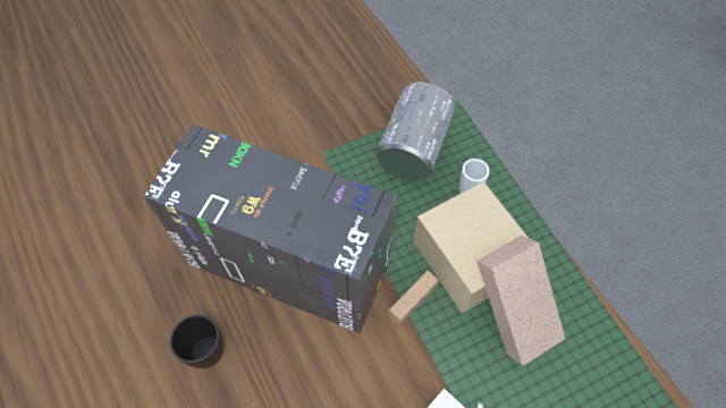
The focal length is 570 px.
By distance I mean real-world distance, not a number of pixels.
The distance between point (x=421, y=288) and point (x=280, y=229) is 8.0 inches.
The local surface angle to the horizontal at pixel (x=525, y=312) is 47°.
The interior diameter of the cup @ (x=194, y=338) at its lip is 1.8 inches.
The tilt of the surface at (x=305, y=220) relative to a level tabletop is 0°.
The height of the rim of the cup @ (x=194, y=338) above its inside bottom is 2.1 inches.
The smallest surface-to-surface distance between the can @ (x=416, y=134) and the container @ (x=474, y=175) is 1.4 inches.
